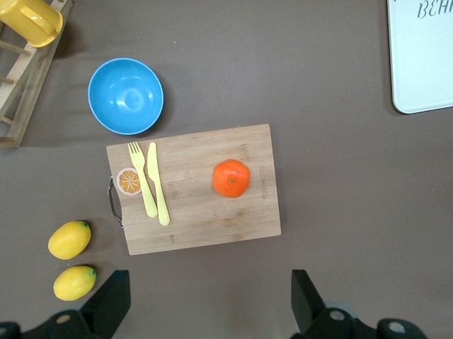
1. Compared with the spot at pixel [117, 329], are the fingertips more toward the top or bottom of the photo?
The fingertips are nearer the top of the photo than the spot at pixel [117, 329].
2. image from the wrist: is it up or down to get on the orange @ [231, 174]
Go up.
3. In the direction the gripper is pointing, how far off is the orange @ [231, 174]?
Something like 343 mm.
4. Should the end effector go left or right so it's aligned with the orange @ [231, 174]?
Pretty sure it's right.
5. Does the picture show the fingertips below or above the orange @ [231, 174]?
The fingertips appear below the orange @ [231, 174] in the picture.
